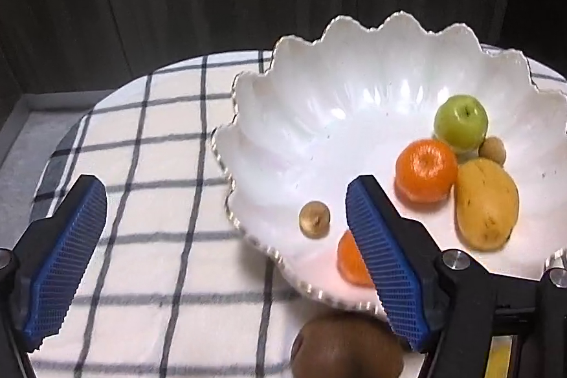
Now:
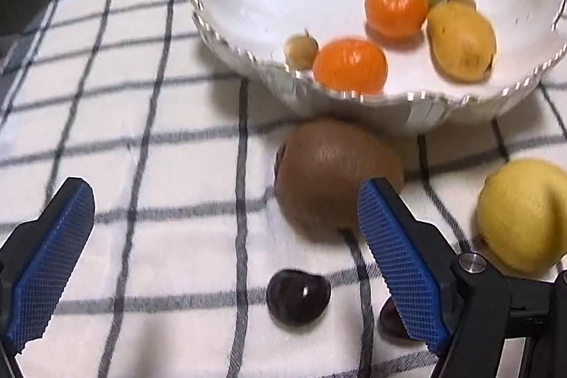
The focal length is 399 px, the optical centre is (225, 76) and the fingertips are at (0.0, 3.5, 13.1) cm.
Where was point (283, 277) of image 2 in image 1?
out of view
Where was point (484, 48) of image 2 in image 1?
[505, 221]
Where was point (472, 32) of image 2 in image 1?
[496, 204]
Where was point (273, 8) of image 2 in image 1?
[305, 156]
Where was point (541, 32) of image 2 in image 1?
[566, 195]
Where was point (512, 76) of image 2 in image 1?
[531, 247]
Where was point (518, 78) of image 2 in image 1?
[538, 257]
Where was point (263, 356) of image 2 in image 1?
out of view
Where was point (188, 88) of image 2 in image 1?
[218, 246]
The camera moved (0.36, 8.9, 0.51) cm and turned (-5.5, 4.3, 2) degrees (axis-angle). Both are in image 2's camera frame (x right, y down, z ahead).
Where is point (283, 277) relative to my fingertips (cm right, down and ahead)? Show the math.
Match in image 1: out of view, so can't triangulate
Depth ~ 15.7 cm
Right of the camera ~ 2.5 cm
Down from the camera ~ 8.8 cm
Offset = (right, down, depth) - fingertips = (2.5, 8.8, 15.7) - (0.0, 3.5, 13.1) = (2.5, 5.3, 2.6) cm
If I closed now, would that point be between the fingertips? no
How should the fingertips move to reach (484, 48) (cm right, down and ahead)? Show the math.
Match in image 1: (505, 221)
Lens distortion: too large to triangulate
Depth ~ 22.1 cm
Right of the camera ~ 17.0 cm
Down from the camera ~ -1.9 cm
Offset = (right, down, depth) - fingertips = (17.0, -1.9, 22.1) - (0.0, 3.5, 13.1) = (17.0, -5.4, 9.0) cm
If I closed now, would that point be between the fingertips? no
